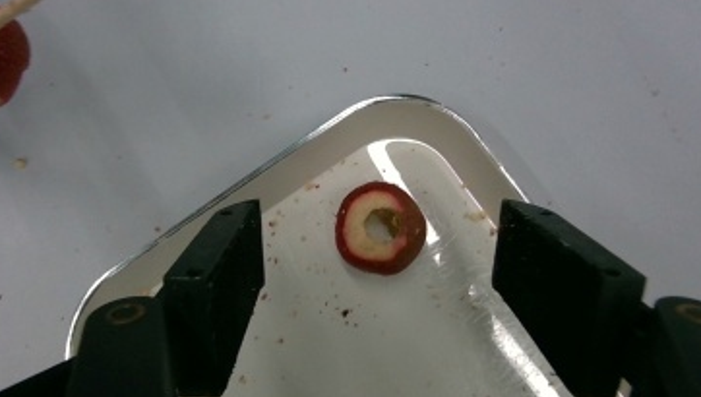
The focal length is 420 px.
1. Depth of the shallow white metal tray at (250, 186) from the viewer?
137 millimetres
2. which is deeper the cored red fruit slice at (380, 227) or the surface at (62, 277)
the surface at (62, 277)
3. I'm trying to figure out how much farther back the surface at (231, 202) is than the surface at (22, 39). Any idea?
35 millimetres
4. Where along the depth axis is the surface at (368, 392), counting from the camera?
137 millimetres
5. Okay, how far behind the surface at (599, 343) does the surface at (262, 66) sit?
95 millimetres
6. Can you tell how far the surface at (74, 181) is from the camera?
160 millimetres
